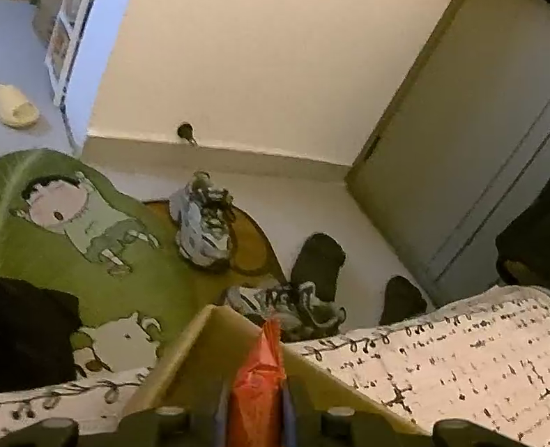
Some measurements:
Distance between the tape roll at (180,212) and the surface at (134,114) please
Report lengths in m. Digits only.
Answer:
tape roll not found
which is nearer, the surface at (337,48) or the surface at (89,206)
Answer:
surface at (89,206)
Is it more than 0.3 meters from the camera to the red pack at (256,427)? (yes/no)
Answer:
no
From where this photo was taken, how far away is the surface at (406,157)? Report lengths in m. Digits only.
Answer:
1.58
